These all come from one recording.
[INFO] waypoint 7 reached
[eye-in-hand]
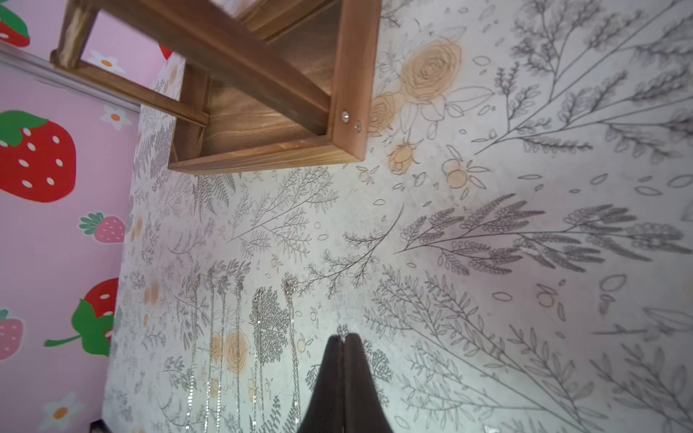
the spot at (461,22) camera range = 6.0 inches
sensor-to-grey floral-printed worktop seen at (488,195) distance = 5.2 inches
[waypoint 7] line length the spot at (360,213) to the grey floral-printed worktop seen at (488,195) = 3.2 inches
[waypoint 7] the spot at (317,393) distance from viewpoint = 2.6 inches
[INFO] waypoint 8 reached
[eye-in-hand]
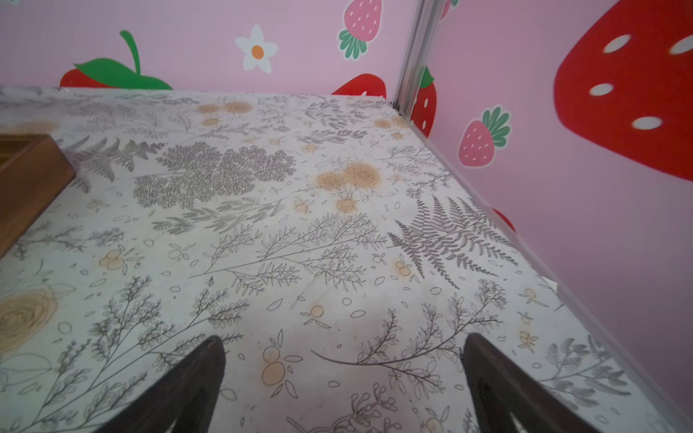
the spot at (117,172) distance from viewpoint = 9.5 inches
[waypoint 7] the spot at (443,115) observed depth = 6.0 inches
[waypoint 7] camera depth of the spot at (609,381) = 3.8 inches
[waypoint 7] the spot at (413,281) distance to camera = 5.9 inches
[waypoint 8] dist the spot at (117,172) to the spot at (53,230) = 2.9 inches
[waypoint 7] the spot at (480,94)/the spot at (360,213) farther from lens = The spot at (360,213)
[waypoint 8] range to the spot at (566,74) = 9.3 inches
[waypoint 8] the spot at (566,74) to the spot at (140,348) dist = 15.8 inches
